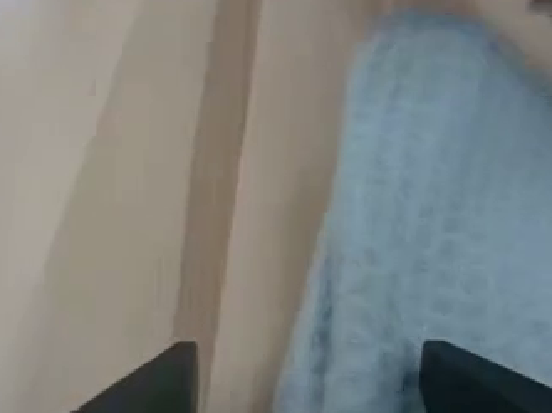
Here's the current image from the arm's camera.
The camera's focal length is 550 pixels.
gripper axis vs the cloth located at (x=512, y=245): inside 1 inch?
no

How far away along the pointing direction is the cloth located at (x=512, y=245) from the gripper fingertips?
approximately 1.6 inches

